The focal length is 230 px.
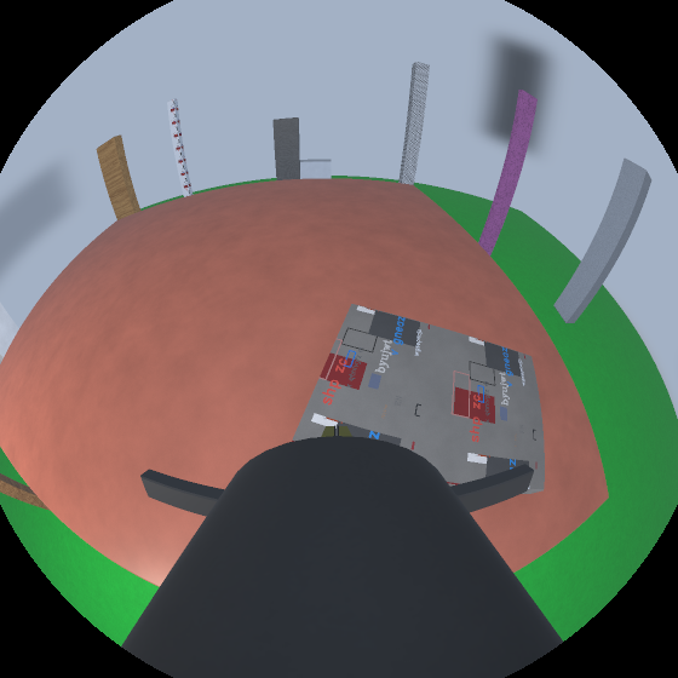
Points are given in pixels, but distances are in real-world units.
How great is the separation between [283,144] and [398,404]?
217.3 cm

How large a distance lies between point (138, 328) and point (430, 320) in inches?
14.63

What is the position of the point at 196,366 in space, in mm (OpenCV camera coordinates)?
(-142, 27, 204)

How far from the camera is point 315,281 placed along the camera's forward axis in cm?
29.1

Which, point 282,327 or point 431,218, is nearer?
point 282,327

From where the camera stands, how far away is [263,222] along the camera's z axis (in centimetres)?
42.2

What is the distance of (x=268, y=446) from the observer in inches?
6.39

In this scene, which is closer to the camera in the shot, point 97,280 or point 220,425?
point 220,425

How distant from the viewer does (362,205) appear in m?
0.497

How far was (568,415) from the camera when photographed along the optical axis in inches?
6.68

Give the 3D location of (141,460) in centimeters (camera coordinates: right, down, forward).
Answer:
(-17.6, 10.8, 13.6)

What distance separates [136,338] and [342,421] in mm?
276

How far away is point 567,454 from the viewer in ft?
0.465

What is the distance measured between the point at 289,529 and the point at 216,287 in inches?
12.66

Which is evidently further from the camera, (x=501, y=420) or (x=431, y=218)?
(x=431, y=218)

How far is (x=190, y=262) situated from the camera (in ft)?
1.079

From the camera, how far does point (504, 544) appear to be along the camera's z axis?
0.102 meters
